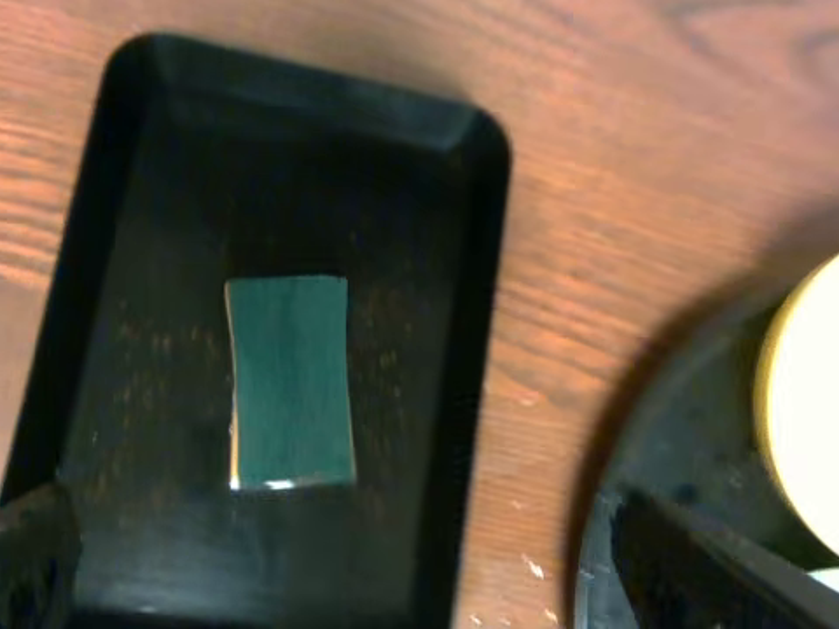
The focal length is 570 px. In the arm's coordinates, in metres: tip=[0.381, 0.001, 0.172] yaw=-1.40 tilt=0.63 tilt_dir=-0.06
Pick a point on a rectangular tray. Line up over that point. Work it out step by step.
Rectangular tray: at (448, 228)
Where the gripper would land: (286, 450)
Offset right in the image: about 0.084 m
Offset up in the image: about 0.111 m
Image right, in the arm's axes = (cos(yaw), sin(yaw)) = (cos(-1.40), sin(-1.40)) = (0.170, -0.985)
Image up, in the arm's axes = (-sin(yaw), cos(yaw)) = (0.985, 0.170)
Move = offset right * image right + offset up * image up = 0.084 * (0.170, -0.985) + 0.111 * (0.985, 0.170) = (0.124, -0.064) m
Goal = tip + move = (0.381, 0.001) + (0.124, -0.064) = (0.505, -0.063) m
Distance to move = sqrt(0.124^2 + (-0.064)^2) = 0.140 m
Lined up already (within 0.02 m)? 0.140 >= 0.02, so no
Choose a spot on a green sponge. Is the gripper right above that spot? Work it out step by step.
Green sponge: at (291, 380)
Where the gripper would land: (286, 450)
Offset right in the image: about 0.001 m
Offset up in the image: about 0.029 m
Image right, in the arm's axes = (cos(yaw), sin(yaw)) = (cos(-1.40), sin(-1.40)) = (0.170, -0.985)
Image up, in the arm's axes = (-sin(yaw), cos(yaw)) = (0.985, 0.170)
Move = offset right * image right + offset up * image up = 0.001 * (0.170, -0.985) + 0.029 * (0.985, 0.170) = (0.029, 0.004) m
Goal = tip + move = (0.381, 0.001) + (0.029, 0.004) = (0.410, 0.005) m
Distance to move = sqrt(0.029^2 + 0.004^2) = 0.029 m
Lined up (within 0.02 m)? 0.029 >= 0.02, so no
